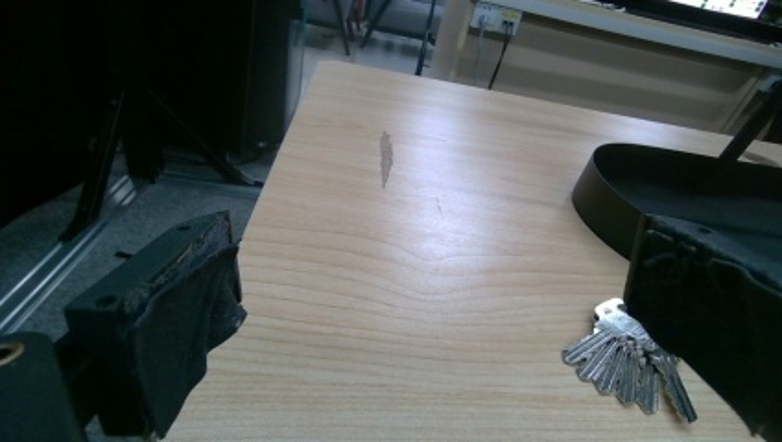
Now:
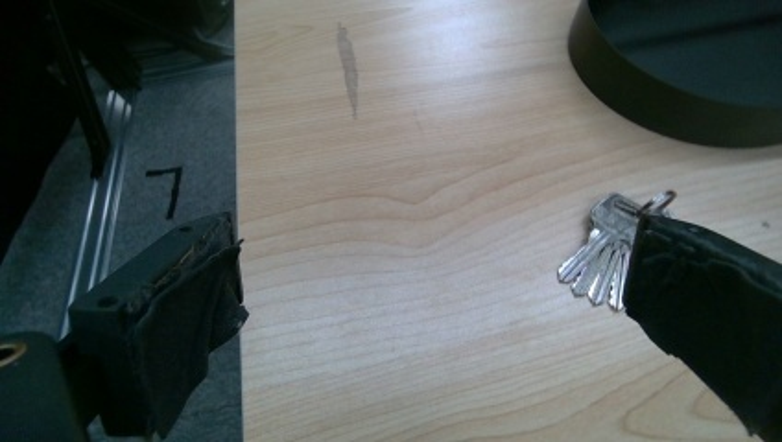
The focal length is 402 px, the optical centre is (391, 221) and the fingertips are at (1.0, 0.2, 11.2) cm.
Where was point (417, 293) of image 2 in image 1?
[415, 331]
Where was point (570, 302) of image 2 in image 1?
[575, 384]
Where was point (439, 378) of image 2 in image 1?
[425, 419]
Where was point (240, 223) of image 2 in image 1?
[250, 225]
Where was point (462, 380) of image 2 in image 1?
[451, 428]
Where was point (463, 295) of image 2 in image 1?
[463, 346]
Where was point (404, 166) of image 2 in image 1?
[421, 231]
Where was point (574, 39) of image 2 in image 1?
[578, 192]
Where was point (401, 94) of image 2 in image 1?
[426, 185]
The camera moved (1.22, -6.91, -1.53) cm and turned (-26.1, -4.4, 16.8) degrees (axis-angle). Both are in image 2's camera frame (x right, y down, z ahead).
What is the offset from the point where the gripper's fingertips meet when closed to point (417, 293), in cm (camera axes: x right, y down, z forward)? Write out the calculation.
Same point in image 1: (415, 331)
Lens distortion: small
Corrected for the turn = (415, 331) rotated by (26.1, 4.4, -16.8) degrees = (449, 131)
Disparity in y = 131 - 293 = -162 px
Pixels from centre = 131 - 221 = -90 px
Depth = (focal length × move down - pixels from centre × move ahead) / disparity = (402 × (-6.91) - (-90) × (-1.53)) / (-162) = (-2777.82 - 137.7) / (-162) = -2915.52 / (-162) = 18.0 cm
Right of the camera = (x - centre x) × depth / focal length = (417 - 391) × 18.0 / 402 = 1.2 cm
Down from the camera = (y - centre y) × depth / focal length = (293 - 221) × 18.0 / 402 = 3.2 cm
From the fingertips = (right, down, depth) - fingertips = (1.2, 3.2, 18.0) - (1.0, 0.2, 11.2) = (0.2, 3.0, 6.8) cm
Would the fingertips close on that exact spot? no
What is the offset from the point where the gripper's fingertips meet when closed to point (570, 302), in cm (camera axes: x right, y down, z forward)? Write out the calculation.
Same point in image 1: (575, 384)
Lens distortion: small
Corrected for the turn = (575, 384) rotated by (26.1, 4.4, -16.8) degrees = (617, 134)
Disparity in y = 134 - 302 = -168 px
Pixels from centre = 134 - 221 = -87 px
Depth = (focal length × move down - pixels from centre × move ahead) / disparity = (402 × (-6.91) - (-87) × (-1.53)) / (-168) = (-2777.82 - 133.11) / (-168) = -2910.93 / (-168) = 17.3 cm
Right of the camera = (x - centre x) × depth / focal length = (570 - 391) × 17.3 / 402 = 7.7 cm
Down from the camera = (y - centre y) × depth / focal length = (302 - 221) × 17.3 / 402 = 3.5 cm
From the fingertips = (right, down, depth) - fingertips = (7.7, 3.5, 17.3) - (1.0, 0.2, 11.2) = (6.7, 3.3, 6.1) cm
Would the fingertips close on that exact spot? no
